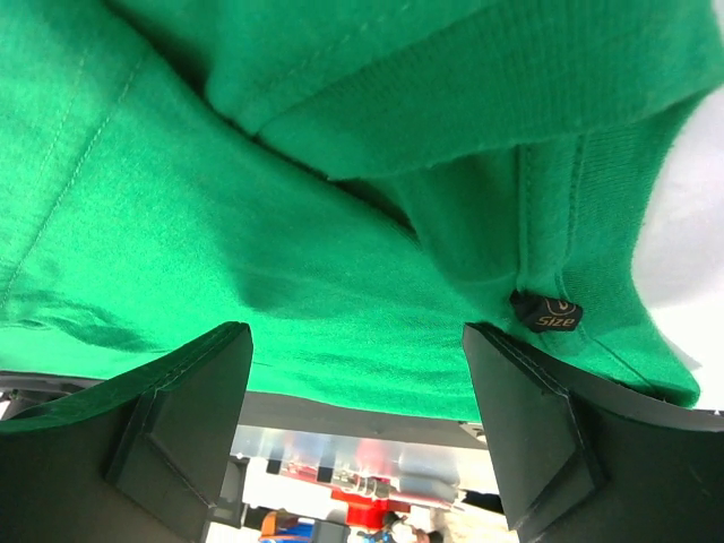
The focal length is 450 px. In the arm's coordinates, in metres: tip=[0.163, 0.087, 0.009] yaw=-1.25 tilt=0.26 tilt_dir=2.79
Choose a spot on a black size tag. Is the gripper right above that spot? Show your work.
Black size tag: at (545, 311)
Where the gripper would land: (351, 322)
Gap right in the image ≈ 0.052 m
Gap up in the image ≈ 0.035 m
Image right, in the arm's axes = (cos(yaw), sin(yaw)) = (cos(-1.25), sin(-1.25)) = (0.315, -0.949)
Image up, in the arm's axes = (-sin(yaw), cos(yaw)) = (0.949, 0.315)
Move = gap right × image right + gap up × image up = 0.052 × (0.315, -0.949) + 0.035 × (0.949, 0.315) = (0.050, -0.038) m
New position = tip + move = (0.163, 0.087) + (0.050, -0.038) = (0.213, 0.049) m
Distance to move = √(0.050² + (-0.038)²) = 0.063 m
Lined up (within 0.02 m)? 0.063 ≥ 0.02, so no
